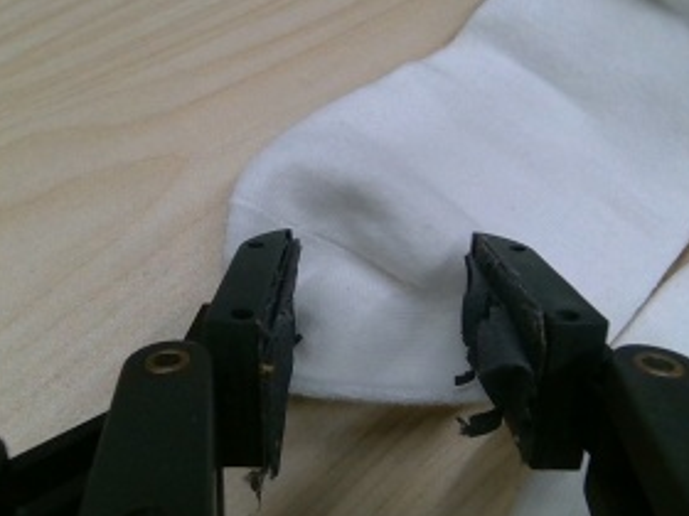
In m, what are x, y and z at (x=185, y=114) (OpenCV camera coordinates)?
(-0.041, -0.037, 0.136)

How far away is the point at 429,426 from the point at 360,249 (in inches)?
1.43

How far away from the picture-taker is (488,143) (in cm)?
12.5

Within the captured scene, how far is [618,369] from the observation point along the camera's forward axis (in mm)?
67

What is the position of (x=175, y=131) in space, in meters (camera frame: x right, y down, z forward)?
(-0.042, -0.032, 0.133)

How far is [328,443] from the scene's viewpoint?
103 millimetres

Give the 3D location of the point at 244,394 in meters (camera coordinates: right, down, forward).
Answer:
(-0.013, 0.018, 0.070)

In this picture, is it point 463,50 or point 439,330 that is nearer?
point 439,330

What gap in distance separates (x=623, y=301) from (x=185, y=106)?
0.112 metres

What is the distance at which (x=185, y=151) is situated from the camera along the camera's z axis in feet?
0.429

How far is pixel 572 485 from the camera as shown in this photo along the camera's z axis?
8.9 centimetres

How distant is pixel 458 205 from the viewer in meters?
0.112

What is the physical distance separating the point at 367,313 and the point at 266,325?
0.030 m

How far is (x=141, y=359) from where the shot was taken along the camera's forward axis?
67 mm

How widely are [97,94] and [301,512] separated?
11.2 centimetres

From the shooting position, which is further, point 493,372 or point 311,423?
point 311,423

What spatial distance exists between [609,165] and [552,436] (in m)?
0.077

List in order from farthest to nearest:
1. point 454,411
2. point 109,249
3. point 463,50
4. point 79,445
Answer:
point 463,50 → point 109,249 → point 454,411 → point 79,445

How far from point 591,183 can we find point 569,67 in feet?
0.128

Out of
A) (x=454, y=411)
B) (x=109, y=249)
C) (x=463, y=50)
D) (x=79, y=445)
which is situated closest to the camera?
(x=79, y=445)

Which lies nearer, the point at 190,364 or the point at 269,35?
the point at 190,364

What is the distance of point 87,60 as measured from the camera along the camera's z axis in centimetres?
14.1

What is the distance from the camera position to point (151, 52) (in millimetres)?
144
